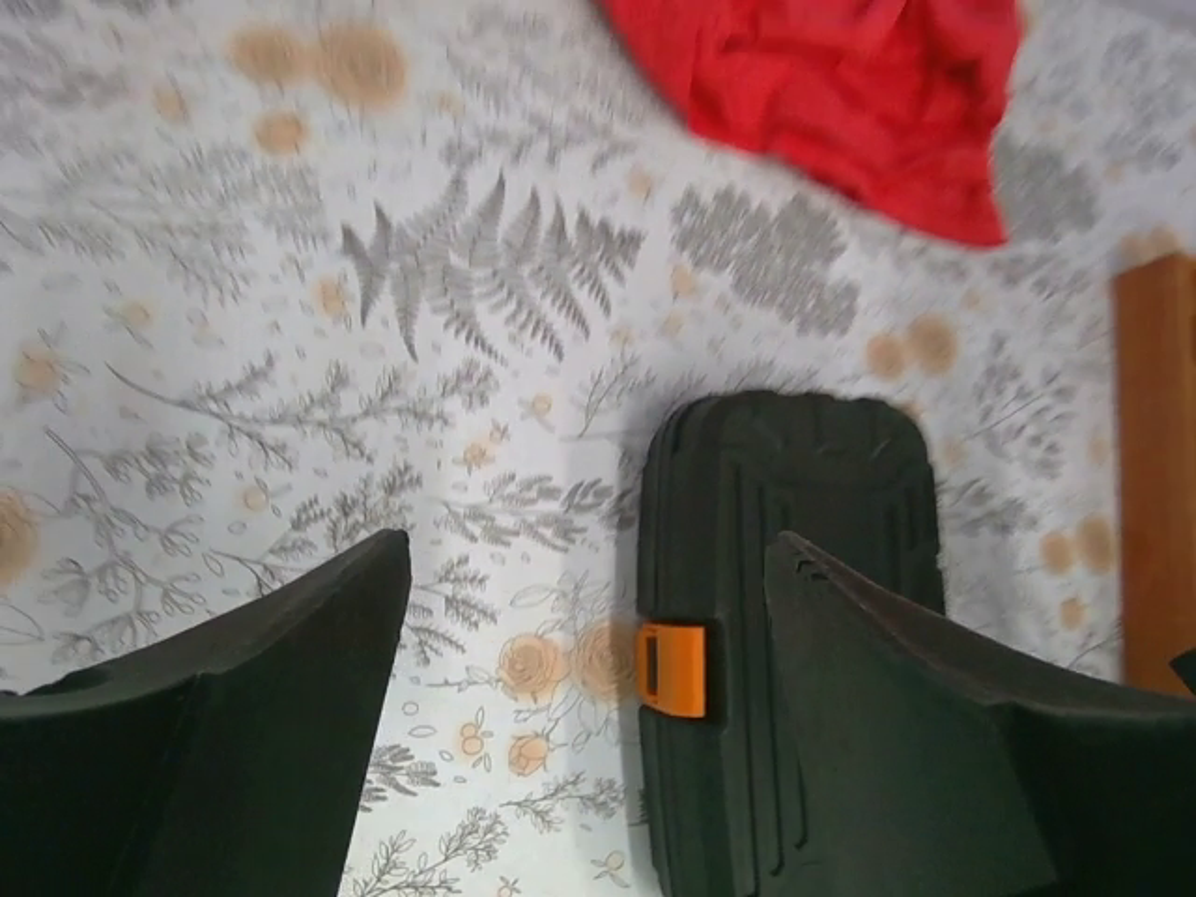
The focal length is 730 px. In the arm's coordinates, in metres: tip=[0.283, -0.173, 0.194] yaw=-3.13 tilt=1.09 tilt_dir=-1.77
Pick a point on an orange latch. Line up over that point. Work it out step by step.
Orange latch: pixel (669, 653)
Going straight down, the gripper lands at: (432, 571)
Gap right in the image ≈ 0.092 m
Gap up in the image ≈ -0.034 m
Image right, in the arm's axes = (cos(yaw), sin(yaw)) = (cos(-3.13), sin(-3.13)) = (-1.000, -0.012)
Image up, in the arm's axes = (-sin(yaw), cos(yaw)) = (0.012, -1.000)
Move = gap right * image right + gap up * image up = 0.092 * (-1.000, -0.012) + (-0.034) * (0.012, -1.000) = (-0.092, 0.033) m
Goal = tip + move = (0.283, -0.173) + (-0.092, 0.033) = (0.191, -0.140) m
Distance to move = sqrt((-0.092)^2 + 0.033^2) = 0.098 m
Lined up to begin with (within 0.02 m)? 0.098 >= 0.02, so no
